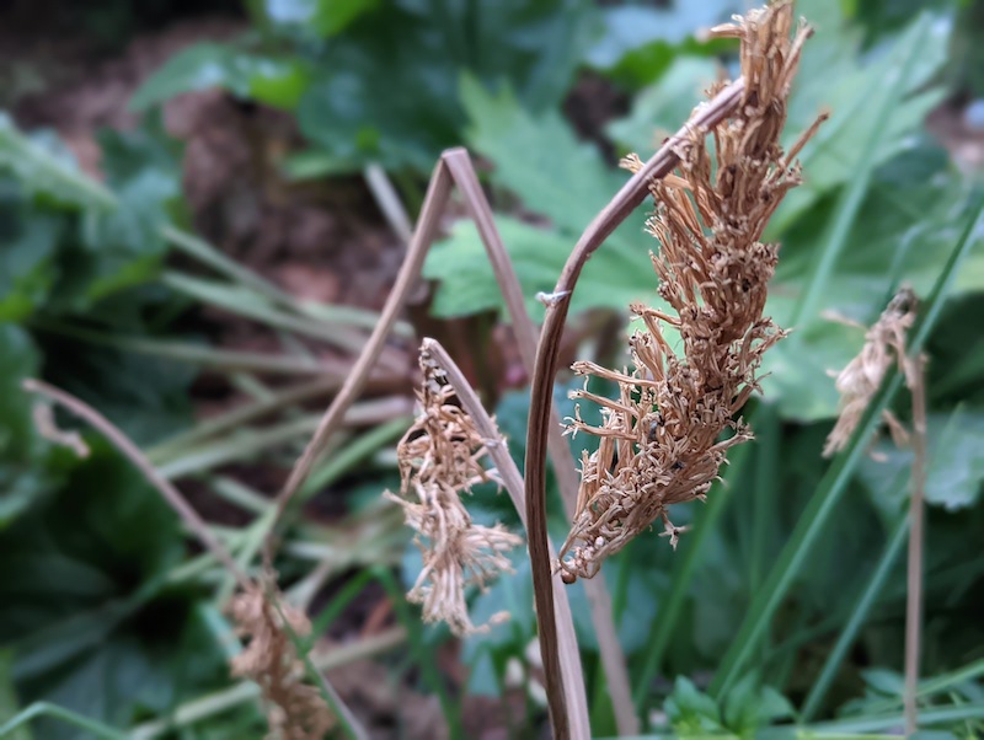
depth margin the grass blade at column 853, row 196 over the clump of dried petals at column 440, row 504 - 4.4 in
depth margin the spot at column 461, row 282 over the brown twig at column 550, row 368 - 5.3 in
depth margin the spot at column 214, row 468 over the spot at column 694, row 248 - 12.2 in
